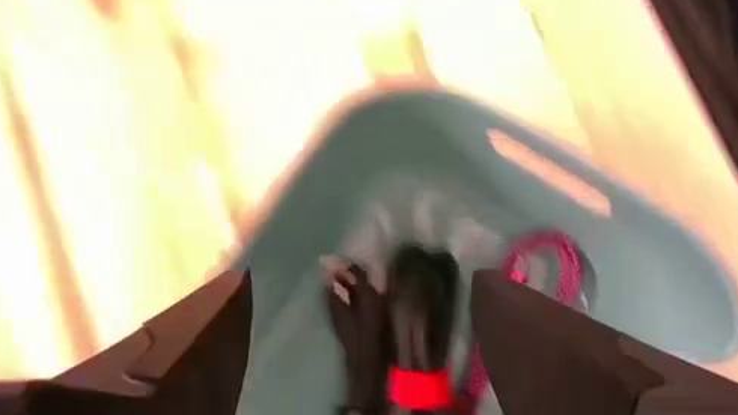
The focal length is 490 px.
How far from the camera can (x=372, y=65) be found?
0.244m

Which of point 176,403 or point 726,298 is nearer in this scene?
point 176,403

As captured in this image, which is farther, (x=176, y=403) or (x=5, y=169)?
(x=5, y=169)

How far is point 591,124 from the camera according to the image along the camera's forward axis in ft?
0.775

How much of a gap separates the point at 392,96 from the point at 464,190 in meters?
0.058

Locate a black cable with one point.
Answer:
(414, 348)

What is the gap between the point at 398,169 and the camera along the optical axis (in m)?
0.240

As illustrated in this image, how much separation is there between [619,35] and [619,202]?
79 mm

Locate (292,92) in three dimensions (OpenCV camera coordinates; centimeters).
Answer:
(-3.9, -5.9, 24.6)

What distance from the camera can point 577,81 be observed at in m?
0.238

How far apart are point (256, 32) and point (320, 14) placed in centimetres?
3.4

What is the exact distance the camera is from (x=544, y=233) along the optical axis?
0.234 metres

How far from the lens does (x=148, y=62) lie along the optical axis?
0.826ft

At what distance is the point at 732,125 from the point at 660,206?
0.048m

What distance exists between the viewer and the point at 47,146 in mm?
253

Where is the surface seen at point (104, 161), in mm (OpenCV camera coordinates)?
(-142, -25, 250)

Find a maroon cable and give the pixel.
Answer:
(541,268)

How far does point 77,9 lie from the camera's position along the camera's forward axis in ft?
0.841
